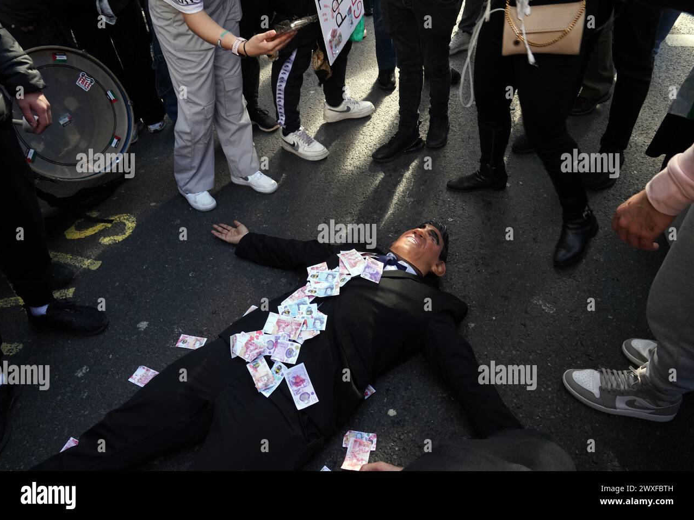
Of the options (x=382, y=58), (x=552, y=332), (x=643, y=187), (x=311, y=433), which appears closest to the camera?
(x=311, y=433)

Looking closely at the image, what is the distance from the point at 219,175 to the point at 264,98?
1109 mm

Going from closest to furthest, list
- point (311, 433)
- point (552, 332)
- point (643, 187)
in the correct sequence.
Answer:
point (311, 433) → point (552, 332) → point (643, 187)

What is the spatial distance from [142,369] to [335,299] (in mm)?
1124

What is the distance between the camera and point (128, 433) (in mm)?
2262

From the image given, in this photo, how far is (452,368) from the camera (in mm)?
2422

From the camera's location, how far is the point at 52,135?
3148 mm

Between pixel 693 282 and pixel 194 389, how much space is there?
6.80ft

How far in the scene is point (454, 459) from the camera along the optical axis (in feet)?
4.83

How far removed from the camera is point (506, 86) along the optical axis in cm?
287

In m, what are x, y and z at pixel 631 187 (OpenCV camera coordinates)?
(1.96, -0.50, 3.53)

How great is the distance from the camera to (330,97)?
4293 millimetres

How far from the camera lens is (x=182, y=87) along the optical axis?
319 cm

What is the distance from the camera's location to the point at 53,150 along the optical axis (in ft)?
10.3

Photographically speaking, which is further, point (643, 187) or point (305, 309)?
point (643, 187)

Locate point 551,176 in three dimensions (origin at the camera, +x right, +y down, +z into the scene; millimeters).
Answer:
(1143, -466, 2863)

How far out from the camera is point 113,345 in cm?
289

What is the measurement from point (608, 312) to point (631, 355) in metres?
0.32

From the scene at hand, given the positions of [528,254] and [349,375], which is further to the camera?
[528,254]

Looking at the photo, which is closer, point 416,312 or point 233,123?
point 416,312

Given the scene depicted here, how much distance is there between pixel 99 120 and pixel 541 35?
2683mm

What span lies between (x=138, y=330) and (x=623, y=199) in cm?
321

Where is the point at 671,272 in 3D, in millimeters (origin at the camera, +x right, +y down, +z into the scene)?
(1201, 46, 1890)
